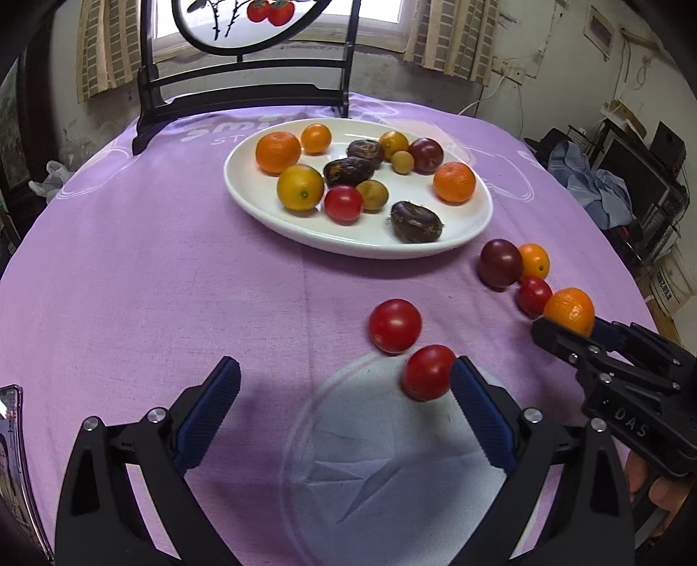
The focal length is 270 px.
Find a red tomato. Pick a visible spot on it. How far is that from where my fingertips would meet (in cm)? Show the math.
Where the fingertips would meet: at (344, 356), depth ≈ 13.1 cm
Red tomato: at (395, 319), depth ≈ 14.0 cm
Ahead = object depth - fingertip depth = 14.0 - 13.1 = 0.9 cm
Right of the fingertips ≈ 2.7 cm
Down from the fingertips ≈ -1.7 cm
Distance = √(ahead² + right² + down²) = √(0.9² + 2.7² + (-1.7)²) = 3.3 cm
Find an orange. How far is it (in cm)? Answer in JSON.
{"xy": [277, 152], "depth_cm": 22.4}
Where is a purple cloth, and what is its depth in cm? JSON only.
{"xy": [141, 277], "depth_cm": 15.9}
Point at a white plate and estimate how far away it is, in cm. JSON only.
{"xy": [240, 163], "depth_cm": 22.3}
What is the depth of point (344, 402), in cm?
13.3
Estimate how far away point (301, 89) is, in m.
0.34
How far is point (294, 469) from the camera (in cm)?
10.8
